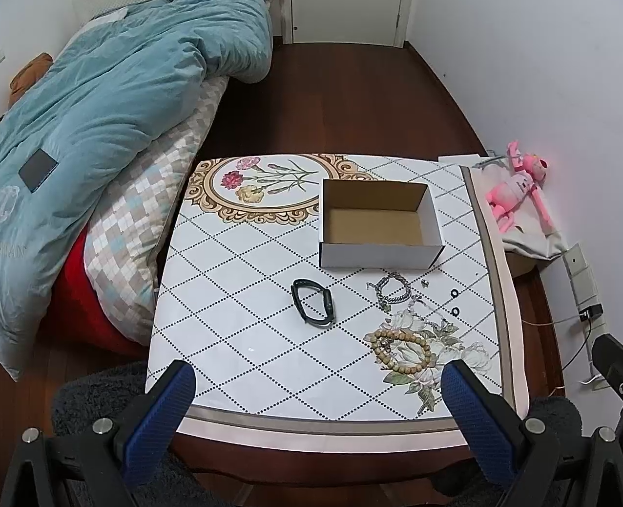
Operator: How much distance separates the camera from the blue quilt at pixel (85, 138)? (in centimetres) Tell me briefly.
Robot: About 41.0 cm.
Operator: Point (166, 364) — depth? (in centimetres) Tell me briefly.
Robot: Close to 37.9 cm.
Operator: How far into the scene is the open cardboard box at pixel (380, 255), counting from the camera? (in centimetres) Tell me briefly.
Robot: Maybe 42.1 cm.
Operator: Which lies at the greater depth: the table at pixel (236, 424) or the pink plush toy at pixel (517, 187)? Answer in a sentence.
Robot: The pink plush toy is further.
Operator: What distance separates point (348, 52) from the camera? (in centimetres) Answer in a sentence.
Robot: The camera is 180.4 cm from point (348, 52).
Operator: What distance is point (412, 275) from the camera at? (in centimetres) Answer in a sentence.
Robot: It's about 45.0 cm away.
